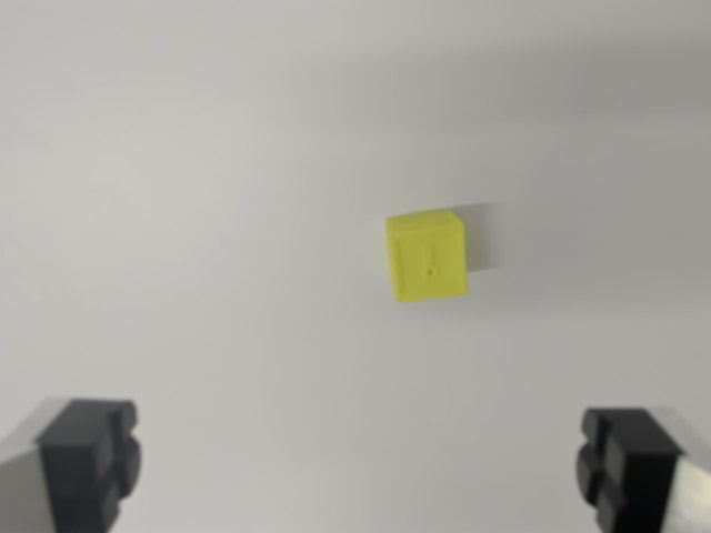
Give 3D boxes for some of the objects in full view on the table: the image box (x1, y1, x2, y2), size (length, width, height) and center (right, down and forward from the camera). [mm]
yellow cube: [387, 211, 469, 302], [60, 56, 49], [53, -10, 429] mm

